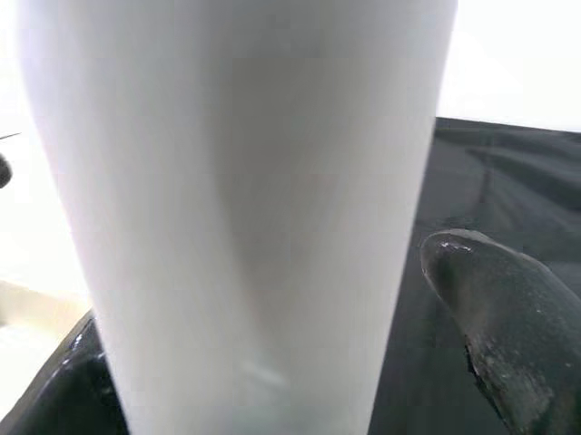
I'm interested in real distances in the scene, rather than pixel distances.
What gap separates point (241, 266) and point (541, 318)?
51 millimetres

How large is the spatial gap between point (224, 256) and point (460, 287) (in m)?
0.05

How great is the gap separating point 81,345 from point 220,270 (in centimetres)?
2.9

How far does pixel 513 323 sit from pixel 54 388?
7.8 cm

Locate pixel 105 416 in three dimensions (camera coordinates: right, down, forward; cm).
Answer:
(-3.4, 3.7, 6.6)

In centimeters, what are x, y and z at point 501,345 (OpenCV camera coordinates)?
(3.7, 2.3, 6.4)

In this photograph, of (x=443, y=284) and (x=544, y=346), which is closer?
(x=544, y=346)

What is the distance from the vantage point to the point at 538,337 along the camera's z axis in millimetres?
60

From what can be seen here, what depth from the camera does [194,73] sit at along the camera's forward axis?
0.07 m

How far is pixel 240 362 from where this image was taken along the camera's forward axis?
6.0 cm

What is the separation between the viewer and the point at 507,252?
73 millimetres

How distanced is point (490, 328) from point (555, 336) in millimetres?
11

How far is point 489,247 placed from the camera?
7.8 centimetres

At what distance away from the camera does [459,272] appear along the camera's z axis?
77 mm

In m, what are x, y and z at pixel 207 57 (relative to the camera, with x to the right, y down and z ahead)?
(-0.016, -0.031, 0.072)

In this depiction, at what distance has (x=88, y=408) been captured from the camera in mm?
63

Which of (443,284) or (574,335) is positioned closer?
(574,335)

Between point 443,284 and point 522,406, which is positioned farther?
point 443,284

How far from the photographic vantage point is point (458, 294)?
0.258ft

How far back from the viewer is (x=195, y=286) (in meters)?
0.06

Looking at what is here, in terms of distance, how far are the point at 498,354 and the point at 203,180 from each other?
0.229 ft
